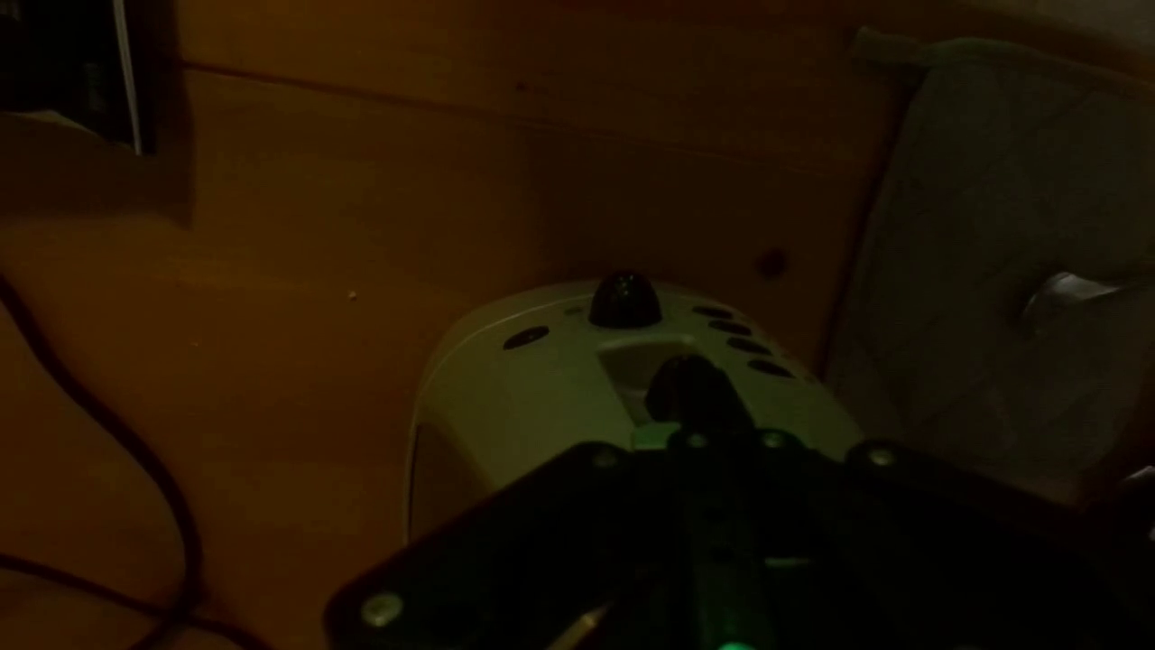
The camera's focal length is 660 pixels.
The black round knob has a depth from the camera of 23 centimeters.
